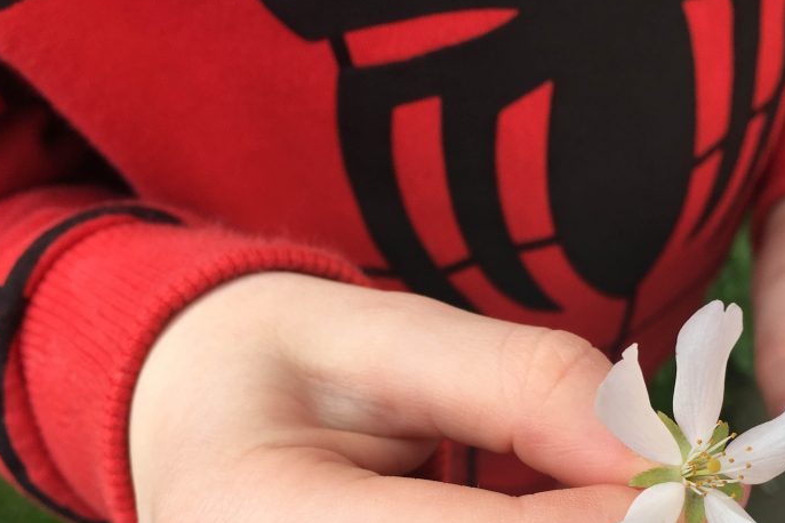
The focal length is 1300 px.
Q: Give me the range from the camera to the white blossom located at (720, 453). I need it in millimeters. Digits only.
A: 181
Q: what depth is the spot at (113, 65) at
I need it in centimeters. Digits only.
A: 20.3
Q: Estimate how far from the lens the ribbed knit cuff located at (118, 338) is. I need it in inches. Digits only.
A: 7.4
